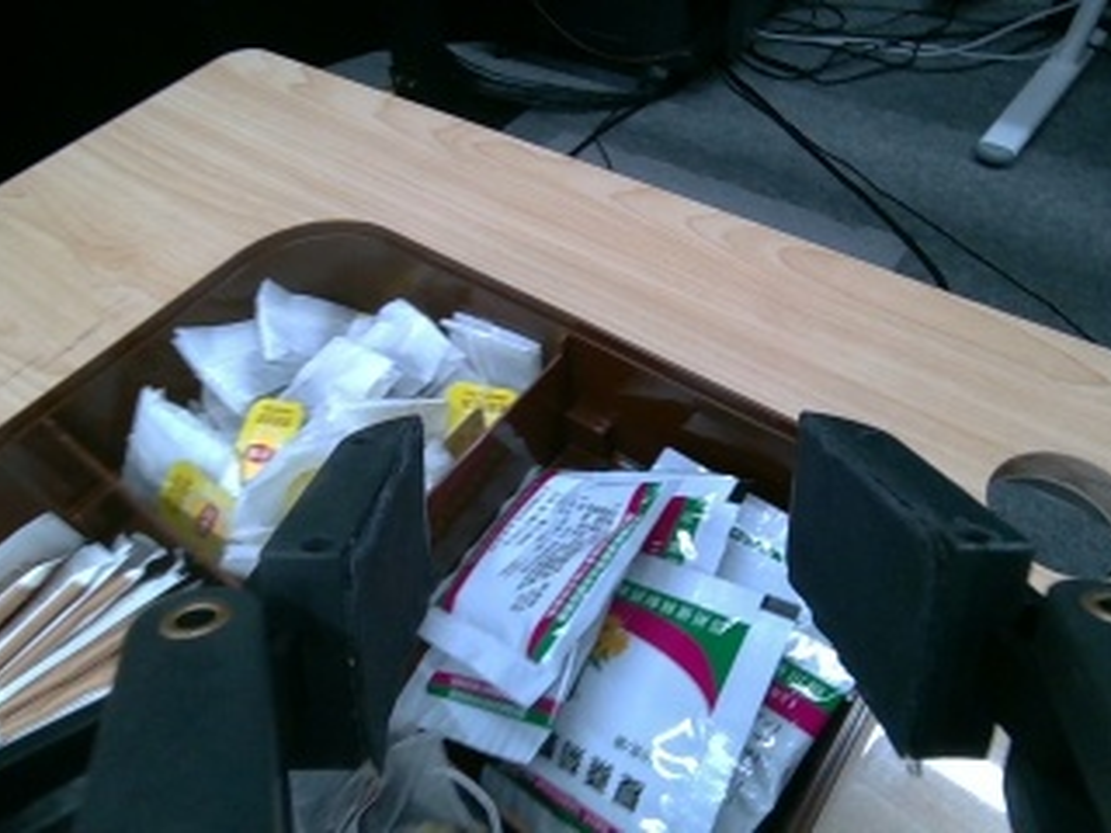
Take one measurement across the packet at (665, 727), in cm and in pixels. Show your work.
True size ≈ 4.3 cm
Endpoints: (585, 672), (731, 772)
Apparent size = √((731 − 585)² + (772 − 672)²) = 177 px
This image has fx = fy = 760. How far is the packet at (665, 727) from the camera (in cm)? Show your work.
Distance from the camera = focal length × true size ÷ apparent size = 760 × 4.3 ÷ 177 = 18.5 cm
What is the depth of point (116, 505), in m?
0.24
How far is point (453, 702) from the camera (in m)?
0.19
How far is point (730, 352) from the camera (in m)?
0.32
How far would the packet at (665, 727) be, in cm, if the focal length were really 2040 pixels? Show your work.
Distance from the camera = focal length × true size ÷ apparent size = 2040 × 4.3 ÷ 177 = 49.6 cm
